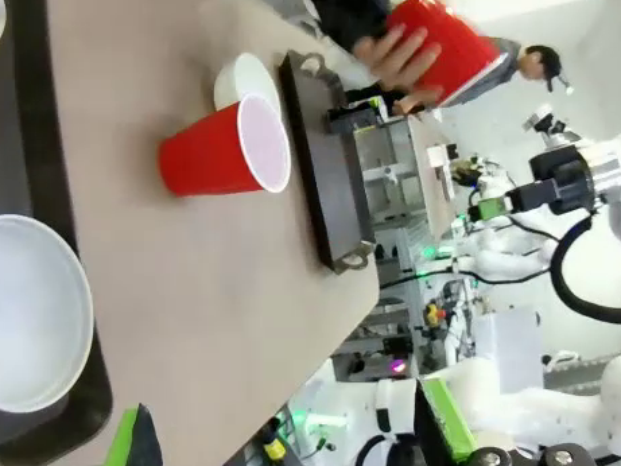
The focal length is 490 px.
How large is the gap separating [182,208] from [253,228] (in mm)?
151

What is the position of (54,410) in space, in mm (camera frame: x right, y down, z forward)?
(-185, 133, 309)

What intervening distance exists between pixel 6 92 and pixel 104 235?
147mm

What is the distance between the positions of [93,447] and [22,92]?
0.288 metres

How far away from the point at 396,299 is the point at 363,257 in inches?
65.48

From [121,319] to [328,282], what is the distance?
496mm

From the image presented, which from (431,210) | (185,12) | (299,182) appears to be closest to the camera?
(185,12)

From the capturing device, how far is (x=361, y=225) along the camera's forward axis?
1.024m

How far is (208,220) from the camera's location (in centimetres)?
54.3

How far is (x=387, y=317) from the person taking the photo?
108.82 inches

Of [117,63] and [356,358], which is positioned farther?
[356,358]

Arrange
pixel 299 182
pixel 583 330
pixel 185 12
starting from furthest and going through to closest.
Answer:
pixel 583 330, pixel 299 182, pixel 185 12

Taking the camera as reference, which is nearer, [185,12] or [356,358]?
[185,12]

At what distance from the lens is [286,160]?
0.483m

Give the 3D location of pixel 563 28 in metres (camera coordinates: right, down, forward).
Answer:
(2.296, -1.762, 3.686)

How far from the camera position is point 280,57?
2.702 feet

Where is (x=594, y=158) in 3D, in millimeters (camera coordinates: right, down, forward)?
(375, -93, 563)

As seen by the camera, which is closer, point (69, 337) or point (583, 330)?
point (69, 337)

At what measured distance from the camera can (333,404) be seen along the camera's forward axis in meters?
1.021

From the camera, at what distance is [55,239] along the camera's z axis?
0.936 ft

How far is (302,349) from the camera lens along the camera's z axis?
0.716 m

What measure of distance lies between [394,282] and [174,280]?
2.137 metres

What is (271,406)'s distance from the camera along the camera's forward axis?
2.000 feet
